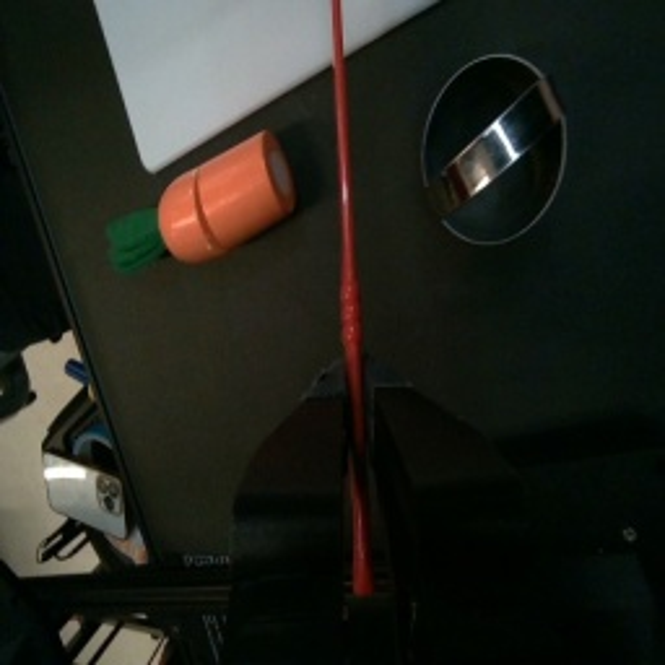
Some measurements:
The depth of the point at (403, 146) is 220 mm.
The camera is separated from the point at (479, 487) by 73 mm.
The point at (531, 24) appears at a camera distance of 190 mm.
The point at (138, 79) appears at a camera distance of 261 mm.
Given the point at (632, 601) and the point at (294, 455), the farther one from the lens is the point at (632, 601).
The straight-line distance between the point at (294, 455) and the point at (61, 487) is 569 mm.
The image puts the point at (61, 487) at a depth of 518 mm.
